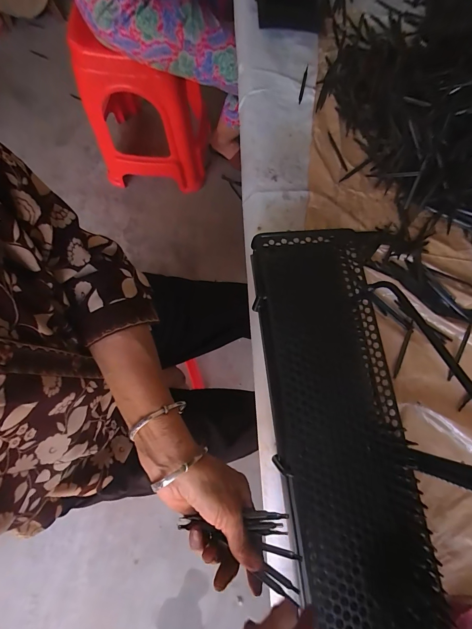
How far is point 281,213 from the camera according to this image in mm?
520

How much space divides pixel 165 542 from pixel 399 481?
822mm

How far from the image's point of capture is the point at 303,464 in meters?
0.339

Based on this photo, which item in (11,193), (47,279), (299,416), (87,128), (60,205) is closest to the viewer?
(11,193)

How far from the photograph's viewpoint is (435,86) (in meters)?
0.525

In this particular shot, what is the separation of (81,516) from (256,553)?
33.27 inches

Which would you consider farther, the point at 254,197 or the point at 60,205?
the point at 254,197

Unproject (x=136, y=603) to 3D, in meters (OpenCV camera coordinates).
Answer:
(-0.299, 0.866, 0.899)

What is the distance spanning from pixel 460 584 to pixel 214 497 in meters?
0.374

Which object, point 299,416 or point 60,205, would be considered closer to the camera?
point 60,205

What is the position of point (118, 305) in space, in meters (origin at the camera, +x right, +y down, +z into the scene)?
(-0.122, -0.009, 0.311)

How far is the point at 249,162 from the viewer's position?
0.551 m

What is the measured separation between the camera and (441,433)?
0.417 m

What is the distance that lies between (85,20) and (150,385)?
0.943 m

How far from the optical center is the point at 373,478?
34.1cm

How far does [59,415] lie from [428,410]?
1.521 feet

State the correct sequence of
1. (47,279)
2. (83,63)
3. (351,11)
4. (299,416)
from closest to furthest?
(47,279) → (299,416) → (351,11) → (83,63)

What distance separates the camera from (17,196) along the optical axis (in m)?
0.236

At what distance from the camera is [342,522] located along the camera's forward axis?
32.7 cm

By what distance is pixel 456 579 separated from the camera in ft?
1.253

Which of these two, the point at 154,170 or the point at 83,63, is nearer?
the point at 83,63

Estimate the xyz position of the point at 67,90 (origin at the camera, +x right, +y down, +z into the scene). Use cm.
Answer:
(-77.6, -103.0, 138.0)

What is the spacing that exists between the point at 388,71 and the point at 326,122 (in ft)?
0.397
